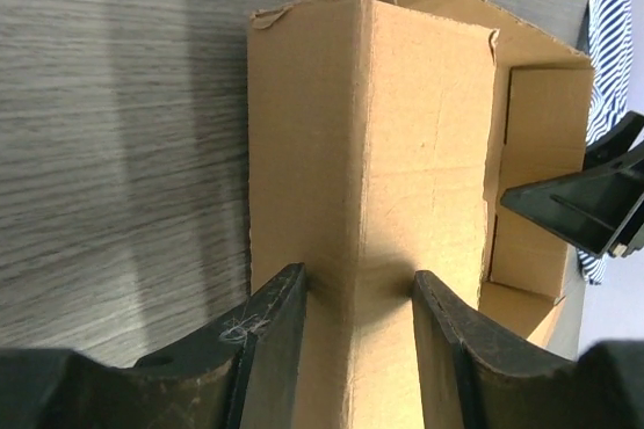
The box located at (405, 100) lies to the gripper's right.
Along the gripper's pointing direction, the box lies ahead of the fingertips by 3 cm.
